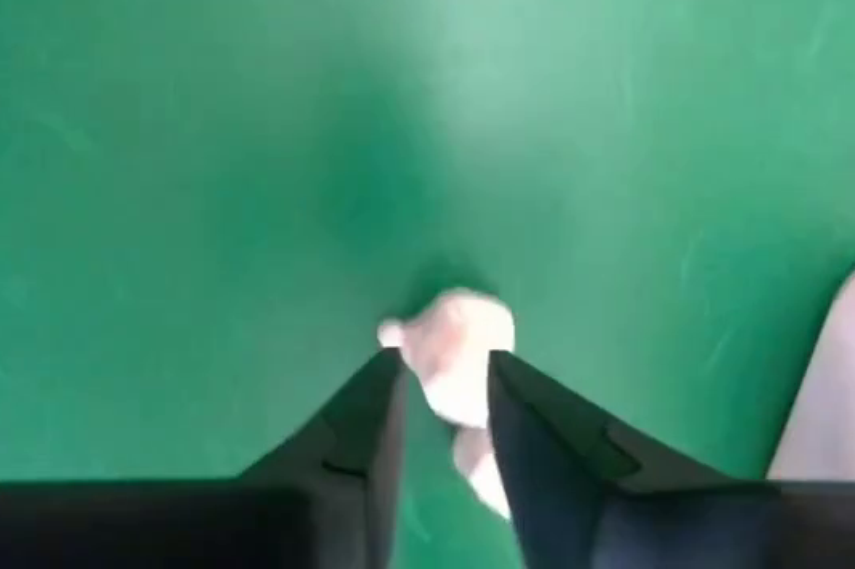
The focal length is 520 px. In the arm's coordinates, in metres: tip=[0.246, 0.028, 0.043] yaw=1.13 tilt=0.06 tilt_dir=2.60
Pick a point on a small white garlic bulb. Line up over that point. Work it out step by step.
Small white garlic bulb: at (451, 340)
Going straight down, the gripper lands at: (434, 308)
Offset right in the picture ~ 0.003 m
Offset up in the picture ~ -0.005 m
Picture right, in the arm's axes = (cos(yaw), sin(yaw)) = (cos(1.13), sin(1.13)) = (0.427, 0.904)
Picture up, in the arm's axes = (-sin(yaw), cos(yaw)) = (-0.904, 0.427)
Move = offset right * picture right + offset up * picture up = 0.003 * (0.427, 0.904) + (-0.005) * (-0.904, 0.427) = (0.006, 0.001) m
Target = tip + move = (0.246, 0.028) + (0.006, 0.001) = (0.252, 0.029) m
Length of the move = sqrt(0.006**2 + 0.001**2) = 0.006 m
Lined up before the move (within 0.02 m)? 0.006 < 0.02, so yes
